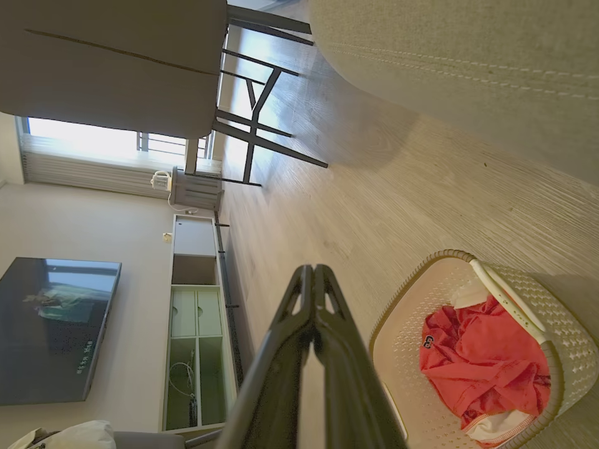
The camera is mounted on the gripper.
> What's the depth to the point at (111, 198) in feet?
10.7
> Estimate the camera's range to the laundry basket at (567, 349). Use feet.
1.0
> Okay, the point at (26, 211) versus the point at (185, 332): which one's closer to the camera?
point at (185, 332)
